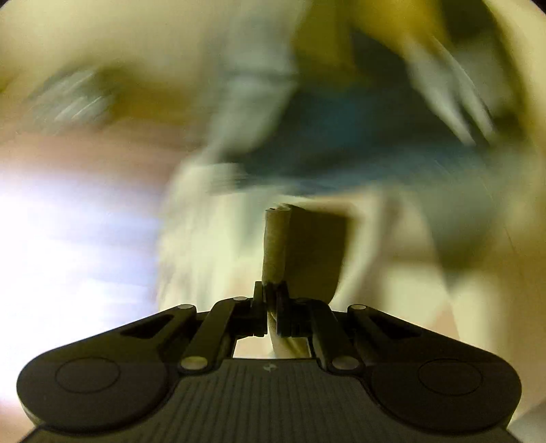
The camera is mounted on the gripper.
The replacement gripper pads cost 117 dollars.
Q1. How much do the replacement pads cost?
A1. 117 dollars

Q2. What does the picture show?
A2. A black gripper at the bottom of the view, in front of a very blurry scene with bright white, dark bluish-grey and tan areas.

Q3. i need the depth for the spot located at 275,245
Report lengths in cm. Leave out the unit.
A3. 12.9

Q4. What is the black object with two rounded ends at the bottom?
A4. a robot gripper

Q5. How far are point 55,199 and the spot located at 275,245 from each other (cm)? Leave out the unit.
A5. 183.2

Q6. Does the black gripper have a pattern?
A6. No, it looks plain black with no printed pattern.

